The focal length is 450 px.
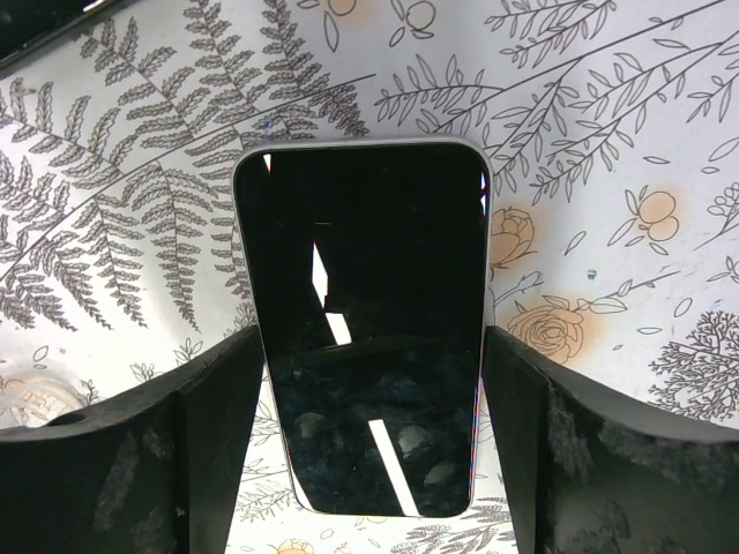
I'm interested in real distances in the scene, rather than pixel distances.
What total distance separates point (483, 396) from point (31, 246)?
158 mm

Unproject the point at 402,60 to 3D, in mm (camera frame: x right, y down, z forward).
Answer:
(7, -57, 116)

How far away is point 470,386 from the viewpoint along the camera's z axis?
0.498 feet

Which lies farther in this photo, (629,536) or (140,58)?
(140,58)

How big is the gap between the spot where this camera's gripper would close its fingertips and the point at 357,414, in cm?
3.0

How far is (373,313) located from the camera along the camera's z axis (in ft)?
0.461

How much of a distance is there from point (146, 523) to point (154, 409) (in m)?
0.019

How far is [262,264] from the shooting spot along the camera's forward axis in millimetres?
135

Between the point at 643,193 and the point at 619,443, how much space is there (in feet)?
0.298

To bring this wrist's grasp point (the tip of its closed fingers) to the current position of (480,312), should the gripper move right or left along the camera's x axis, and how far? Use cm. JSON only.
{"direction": "right", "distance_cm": 3.5}

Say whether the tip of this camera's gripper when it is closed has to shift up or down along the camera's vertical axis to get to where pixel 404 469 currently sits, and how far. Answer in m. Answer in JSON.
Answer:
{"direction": "down", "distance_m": 0.052}

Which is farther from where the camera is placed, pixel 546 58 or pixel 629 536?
pixel 546 58

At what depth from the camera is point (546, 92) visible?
118mm

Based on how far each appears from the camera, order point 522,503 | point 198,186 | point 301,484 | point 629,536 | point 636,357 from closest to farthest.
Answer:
point 629,536
point 522,503
point 198,186
point 636,357
point 301,484

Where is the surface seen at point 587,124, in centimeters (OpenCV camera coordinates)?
(5.7, -4.3, 12.1)

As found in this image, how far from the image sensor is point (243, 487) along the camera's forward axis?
189 mm

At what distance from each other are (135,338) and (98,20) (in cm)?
9.7

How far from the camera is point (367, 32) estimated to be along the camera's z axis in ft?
0.371

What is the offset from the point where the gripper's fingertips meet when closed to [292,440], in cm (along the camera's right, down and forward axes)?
(-2.9, 4.0, 2.0)

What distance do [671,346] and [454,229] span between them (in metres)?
0.090

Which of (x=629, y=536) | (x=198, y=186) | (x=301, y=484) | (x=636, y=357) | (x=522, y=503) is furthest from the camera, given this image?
(x=301, y=484)

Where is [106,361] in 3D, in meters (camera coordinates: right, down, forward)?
(-0.096, 0.029, 0.161)

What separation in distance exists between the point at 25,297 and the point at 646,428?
0.587ft

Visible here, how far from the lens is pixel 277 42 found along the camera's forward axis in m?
0.114

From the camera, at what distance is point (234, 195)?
12.7 cm

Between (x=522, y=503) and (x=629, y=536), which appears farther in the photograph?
(x=522, y=503)

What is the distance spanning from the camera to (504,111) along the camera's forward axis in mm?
120
